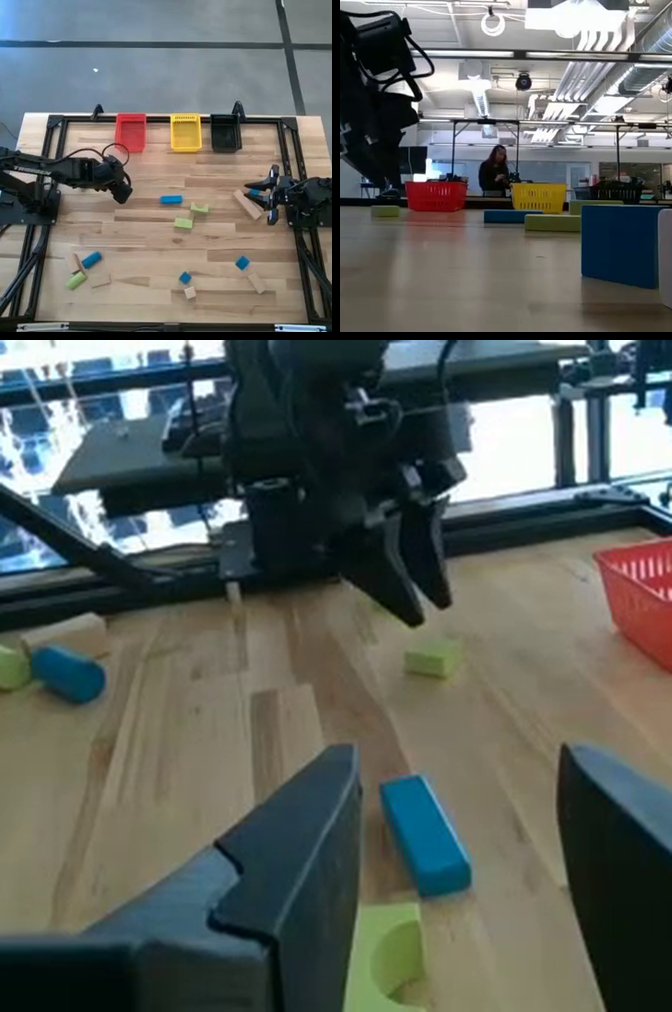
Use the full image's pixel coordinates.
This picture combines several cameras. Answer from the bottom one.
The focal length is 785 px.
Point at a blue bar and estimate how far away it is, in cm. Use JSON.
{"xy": [424, 829], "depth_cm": 36.5}
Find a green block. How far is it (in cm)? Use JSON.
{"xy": [385, 973], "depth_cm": 29.4}
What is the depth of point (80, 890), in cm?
37.7
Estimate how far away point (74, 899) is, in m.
0.37
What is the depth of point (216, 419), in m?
0.69
